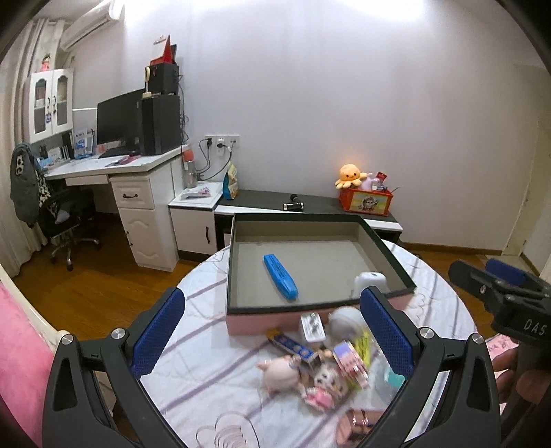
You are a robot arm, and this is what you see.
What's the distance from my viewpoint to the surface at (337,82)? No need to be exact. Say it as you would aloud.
one thousand eighty-three millimetres

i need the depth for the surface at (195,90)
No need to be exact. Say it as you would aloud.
one thousand one hundred fifty-eight millimetres

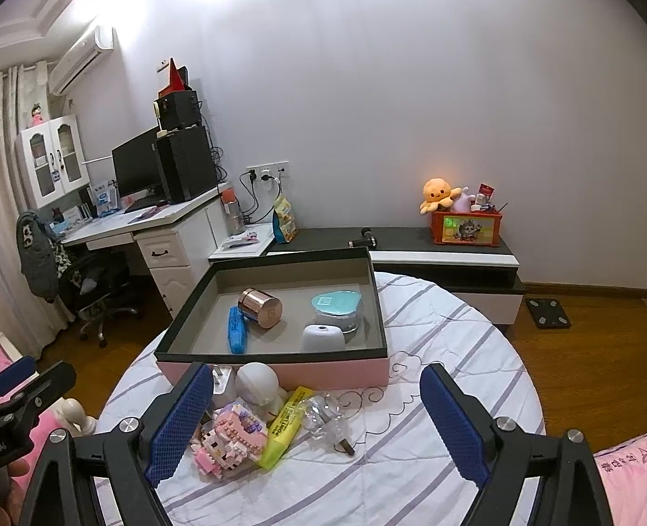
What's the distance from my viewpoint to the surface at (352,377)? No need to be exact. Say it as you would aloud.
two hundred eighty-two millimetres

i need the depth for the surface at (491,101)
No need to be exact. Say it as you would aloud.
one thousand thirty millimetres

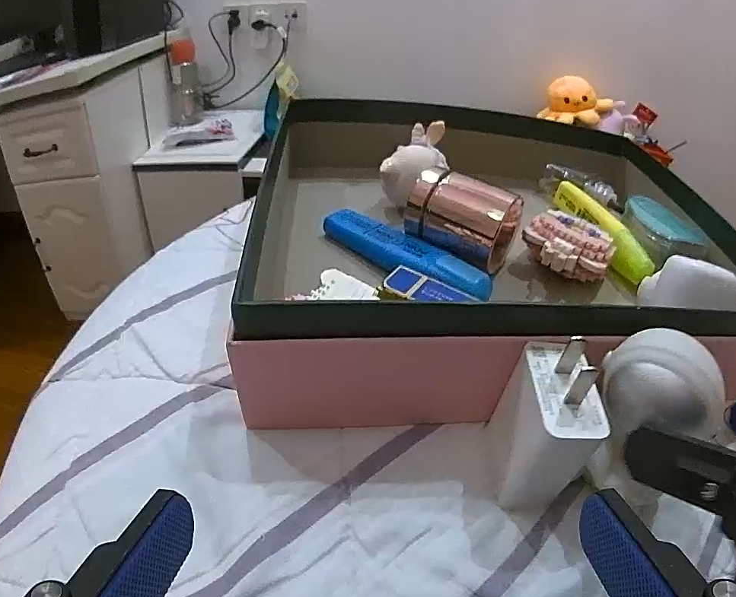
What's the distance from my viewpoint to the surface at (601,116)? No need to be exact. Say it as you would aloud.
one thousand seventy millimetres

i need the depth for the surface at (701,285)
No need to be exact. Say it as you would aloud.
one hundred seventy-six millimetres

